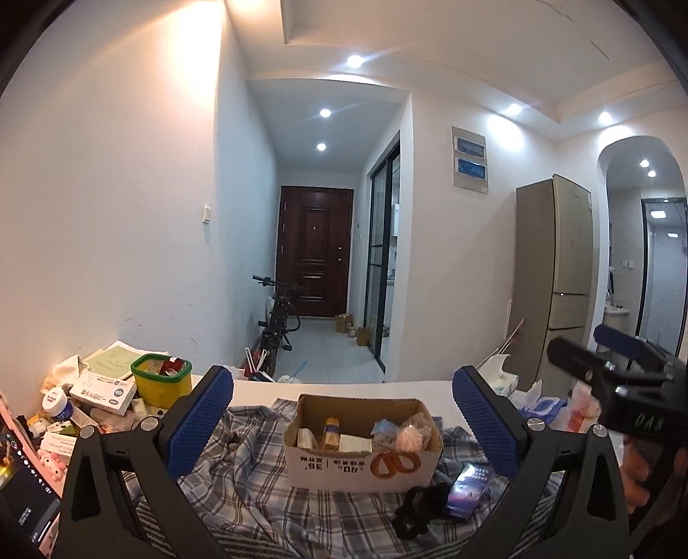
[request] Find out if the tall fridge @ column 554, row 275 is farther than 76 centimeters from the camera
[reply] yes
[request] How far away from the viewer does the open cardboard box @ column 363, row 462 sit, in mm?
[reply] Close to 292 millimeters.
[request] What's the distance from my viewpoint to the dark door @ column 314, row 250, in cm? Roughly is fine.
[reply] 425 centimeters, roughly.
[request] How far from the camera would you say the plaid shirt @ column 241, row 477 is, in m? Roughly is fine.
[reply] I'd say 0.27 meters.
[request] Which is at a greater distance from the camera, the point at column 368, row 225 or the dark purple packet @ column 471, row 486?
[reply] It's the point at column 368, row 225.
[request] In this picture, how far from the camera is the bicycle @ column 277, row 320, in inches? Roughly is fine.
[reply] Around 97 inches.
